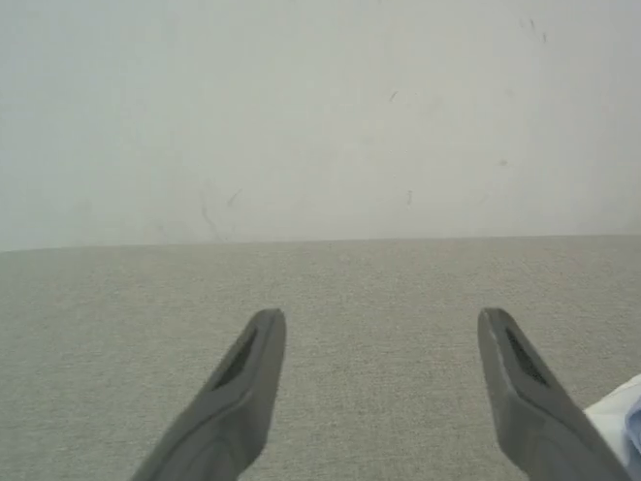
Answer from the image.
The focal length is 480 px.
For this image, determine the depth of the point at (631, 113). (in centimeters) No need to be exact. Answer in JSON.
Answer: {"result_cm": 57}
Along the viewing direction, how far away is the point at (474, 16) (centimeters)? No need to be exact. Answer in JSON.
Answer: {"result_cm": 51}
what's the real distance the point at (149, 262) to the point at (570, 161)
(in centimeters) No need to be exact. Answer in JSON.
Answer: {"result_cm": 52}
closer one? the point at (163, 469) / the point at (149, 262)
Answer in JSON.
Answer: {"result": "point at (163, 469)"}
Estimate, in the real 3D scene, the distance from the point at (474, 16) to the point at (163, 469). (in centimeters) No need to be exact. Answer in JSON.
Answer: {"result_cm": 56}
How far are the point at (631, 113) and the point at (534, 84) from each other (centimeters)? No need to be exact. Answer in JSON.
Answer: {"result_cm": 15}
